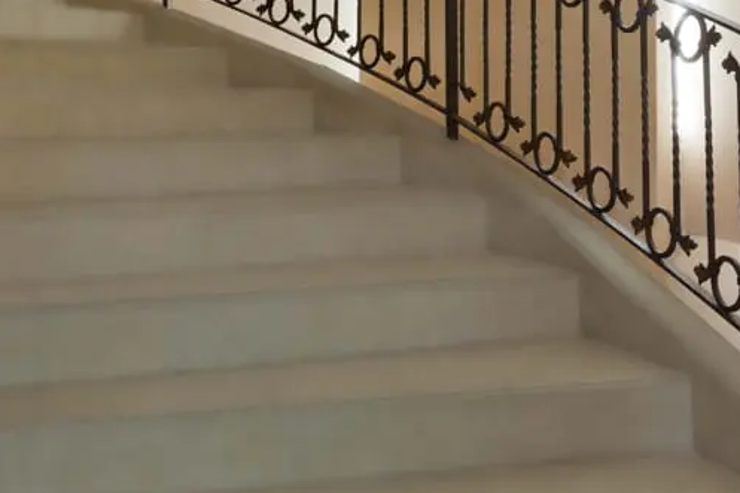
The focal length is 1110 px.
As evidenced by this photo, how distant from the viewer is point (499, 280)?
288 centimetres

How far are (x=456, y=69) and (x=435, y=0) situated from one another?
8.14 ft

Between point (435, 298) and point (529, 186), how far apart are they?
62 cm

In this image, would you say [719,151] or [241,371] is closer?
[241,371]

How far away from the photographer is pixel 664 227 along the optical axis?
550 centimetres

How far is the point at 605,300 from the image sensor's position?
2.85m

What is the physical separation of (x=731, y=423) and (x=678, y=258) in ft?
7.97

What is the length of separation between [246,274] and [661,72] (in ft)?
9.64

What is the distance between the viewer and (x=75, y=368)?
259 cm

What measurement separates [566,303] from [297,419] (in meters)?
0.90

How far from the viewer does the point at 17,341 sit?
2569mm

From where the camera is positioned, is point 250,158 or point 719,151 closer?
point 250,158

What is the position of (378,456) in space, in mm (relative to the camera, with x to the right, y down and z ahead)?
(19, 445, 2401)

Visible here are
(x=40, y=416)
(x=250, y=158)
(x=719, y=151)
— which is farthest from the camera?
(x=719, y=151)

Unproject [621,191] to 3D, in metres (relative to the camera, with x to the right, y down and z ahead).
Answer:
(0.69, -0.15, 3.05)

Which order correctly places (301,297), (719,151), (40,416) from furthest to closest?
1. (719,151)
2. (301,297)
3. (40,416)

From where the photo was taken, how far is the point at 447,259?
3117 millimetres

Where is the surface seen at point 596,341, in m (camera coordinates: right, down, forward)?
(0.58, 0.24, 2.85)

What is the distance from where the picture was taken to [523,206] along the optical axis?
125 inches

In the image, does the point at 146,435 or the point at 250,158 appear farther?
the point at 250,158

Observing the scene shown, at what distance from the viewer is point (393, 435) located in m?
2.41

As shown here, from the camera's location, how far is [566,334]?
2911mm

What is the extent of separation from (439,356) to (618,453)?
480mm
